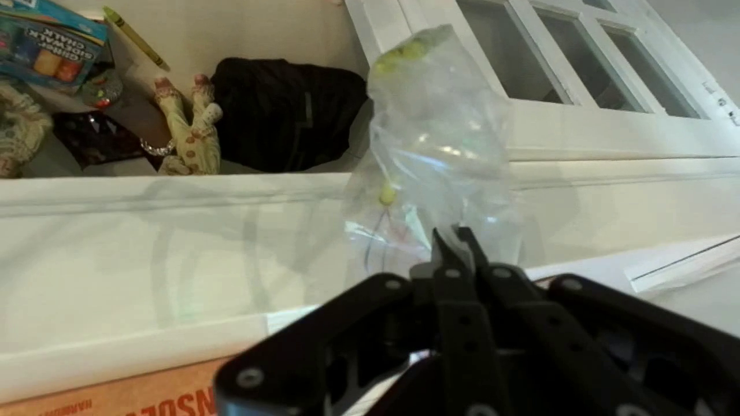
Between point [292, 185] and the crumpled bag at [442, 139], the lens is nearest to the crumpled bag at [442, 139].
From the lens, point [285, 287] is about twenty-one centimetres away.
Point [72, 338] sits eighteen centimetres from the camera.
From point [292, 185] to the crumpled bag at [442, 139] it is eleven centimetres.
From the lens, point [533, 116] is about thirty-nine centimetres away.
